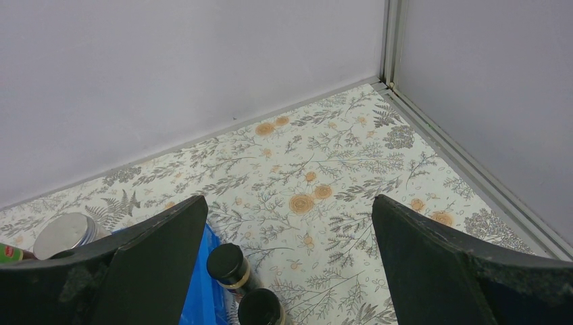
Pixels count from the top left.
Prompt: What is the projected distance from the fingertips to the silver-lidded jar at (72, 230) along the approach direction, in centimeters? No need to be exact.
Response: ~6 cm

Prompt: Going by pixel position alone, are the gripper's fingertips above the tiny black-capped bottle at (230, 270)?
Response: Yes

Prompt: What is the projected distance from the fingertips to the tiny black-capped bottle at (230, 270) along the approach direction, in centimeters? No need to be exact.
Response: ~3 cm

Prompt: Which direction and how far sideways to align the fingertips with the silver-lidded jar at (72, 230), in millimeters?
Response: 232 mm to the left

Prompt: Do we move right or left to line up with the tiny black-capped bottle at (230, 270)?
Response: Left

